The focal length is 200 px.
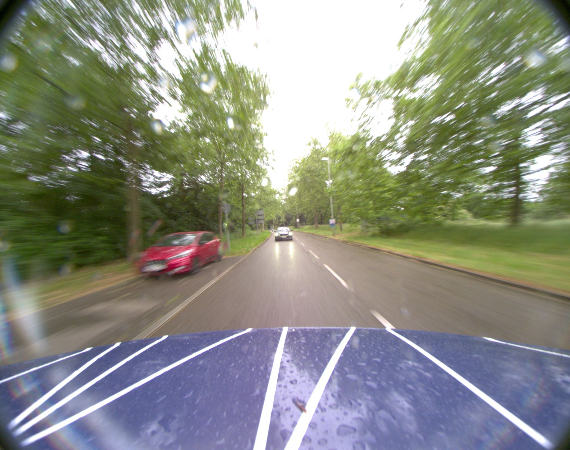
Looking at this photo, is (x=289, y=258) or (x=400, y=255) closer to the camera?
(x=400, y=255)

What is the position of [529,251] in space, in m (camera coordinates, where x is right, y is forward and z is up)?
(8.16, 6.70, -0.82)

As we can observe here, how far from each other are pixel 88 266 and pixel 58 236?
1771 millimetres

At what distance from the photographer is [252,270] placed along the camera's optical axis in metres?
7.78

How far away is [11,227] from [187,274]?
6995mm

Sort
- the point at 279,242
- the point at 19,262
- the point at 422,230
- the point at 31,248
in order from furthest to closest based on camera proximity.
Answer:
the point at 279,242
the point at 422,230
the point at 31,248
the point at 19,262

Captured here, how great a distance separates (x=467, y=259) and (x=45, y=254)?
14.8 metres

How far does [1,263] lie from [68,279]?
191 cm

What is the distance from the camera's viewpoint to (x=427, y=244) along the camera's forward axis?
31.9 ft

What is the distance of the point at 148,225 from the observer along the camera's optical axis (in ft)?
38.0

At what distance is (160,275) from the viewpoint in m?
5.79

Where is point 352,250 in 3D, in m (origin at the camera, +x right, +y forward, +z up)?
(3.80, 11.37, -1.34)

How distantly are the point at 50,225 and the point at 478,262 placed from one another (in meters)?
16.6

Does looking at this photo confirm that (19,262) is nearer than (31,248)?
Yes

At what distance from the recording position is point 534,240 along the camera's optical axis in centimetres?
703

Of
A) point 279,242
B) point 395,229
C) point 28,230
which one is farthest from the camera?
point 279,242

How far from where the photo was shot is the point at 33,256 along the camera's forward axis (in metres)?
7.23

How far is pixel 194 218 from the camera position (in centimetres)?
2421

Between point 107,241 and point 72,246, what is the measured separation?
4.37 feet

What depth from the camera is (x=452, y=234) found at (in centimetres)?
1023

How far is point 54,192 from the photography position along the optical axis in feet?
36.2

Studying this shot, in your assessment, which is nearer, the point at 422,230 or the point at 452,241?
the point at 452,241

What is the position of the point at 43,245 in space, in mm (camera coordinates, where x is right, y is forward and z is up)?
(-9178, 7578, -704)
